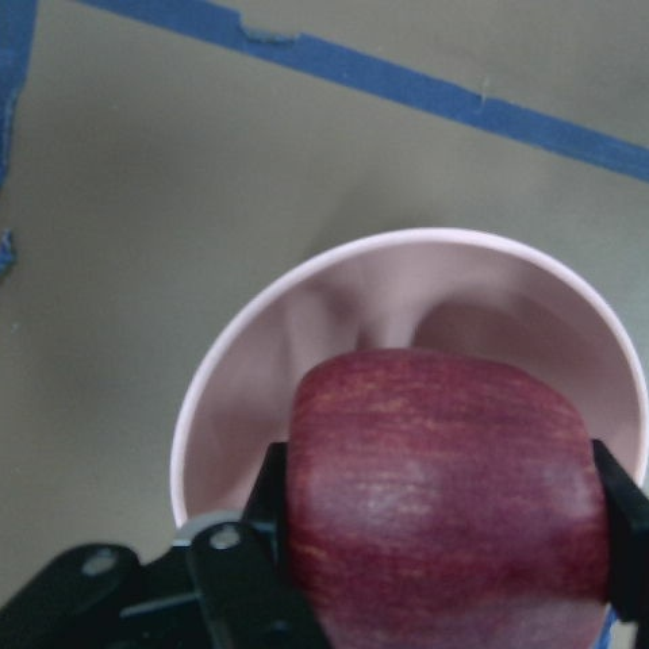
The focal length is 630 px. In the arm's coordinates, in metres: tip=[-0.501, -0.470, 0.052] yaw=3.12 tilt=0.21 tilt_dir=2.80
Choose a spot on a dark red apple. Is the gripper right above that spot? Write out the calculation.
Dark red apple: pixel (449, 514)
Going straight down, the gripper lands at: (435, 475)
Error right in the image ≈ -0.006 m, ignoring height (the point only appears right of the landing spot because of the viewpoint)
Error up in the image ≈ 0.012 m, ignoring height (the point only appears below the landing spot because of the viewpoint)
Image right, in the arm's axes = (cos(yaw), sin(yaw)) = (cos(3.12), sin(3.12)) = (-1.000, 0.022)
Image up, in the arm's axes = (-sin(yaw), cos(yaw)) = (-0.022, -1.000)
Move = error right × image right + error up × image up = -0.006 × (-1.000, 0.022) + 0.012 × (-0.022, -1.000) = (0.006, -0.012) m
Goal = tip + move = (-0.501, -0.470) + (0.006, -0.012) = (-0.495, -0.482) m
Length of the move = √(0.006² + (-0.012)²) = 0.013 m
Lined up (within 0.02 m)? 0.013 < 0.02, so yes
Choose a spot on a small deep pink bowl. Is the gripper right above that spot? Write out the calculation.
Small deep pink bowl: pixel (464, 291)
Going straight down, the gripper lands at: (435, 475)
Error right in the image ≈ 0.021 m
Error up in the image ≈ 0.036 m
Image right, in the arm's axes = (cos(yaw), sin(yaw)) = (cos(3.12), sin(3.12)) = (-1.000, 0.022)
Image up, in the arm's axes = (-sin(yaw), cos(yaw)) = (-0.022, -1.000)
Move = error right × image right + error up × image up = 0.021 × (-1.000, 0.022) + 0.036 × (-0.022, -1.000) = (-0.022, -0.036) m
Goal = tip + move = (-0.501, -0.470) + (-0.022, -0.036) = (-0.523, -0.506) m
Length of the move = √((-0.022)² + (-0.036)²) = 0.042 m
Lined up (within 0.02 m)? 0.042 ≥ 0.02, so no
